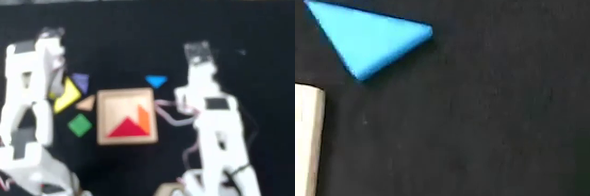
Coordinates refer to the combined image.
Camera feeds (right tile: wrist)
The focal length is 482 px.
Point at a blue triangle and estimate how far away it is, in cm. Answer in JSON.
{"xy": [369, 33], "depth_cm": 18.3}
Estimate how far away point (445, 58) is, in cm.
19.3
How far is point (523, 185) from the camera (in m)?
0.191
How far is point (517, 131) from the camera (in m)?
0.193
